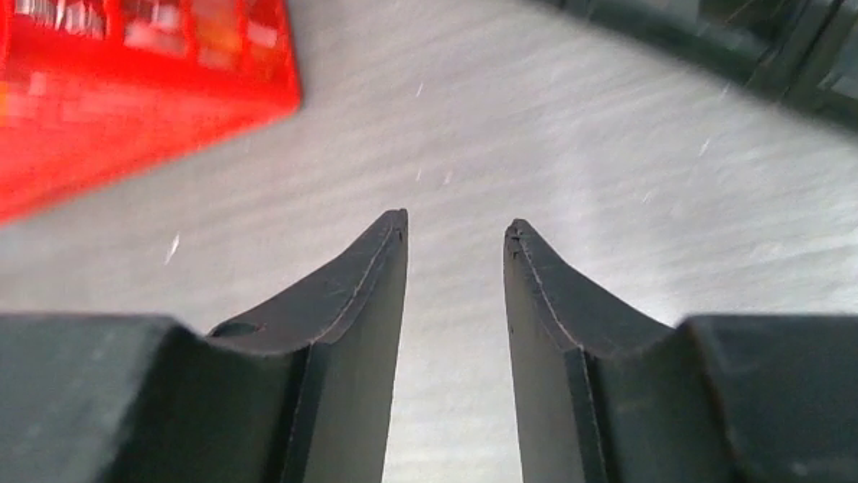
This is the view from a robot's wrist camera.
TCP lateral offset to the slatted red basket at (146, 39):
left by 6.3 in
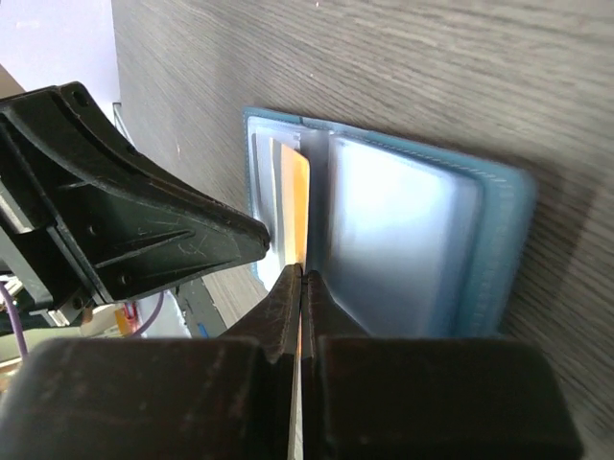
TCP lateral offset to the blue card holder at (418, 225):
right by 1.4 in
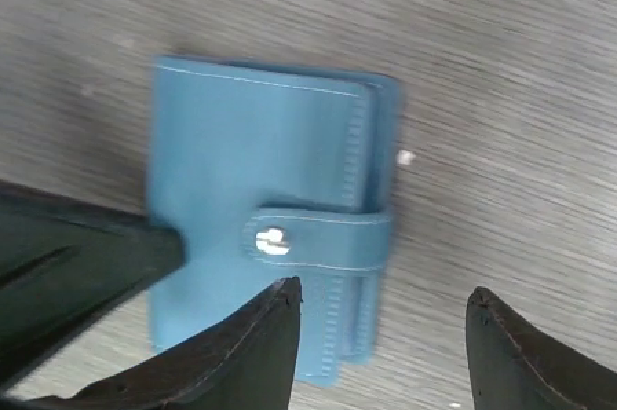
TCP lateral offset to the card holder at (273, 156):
left by 1.3 in
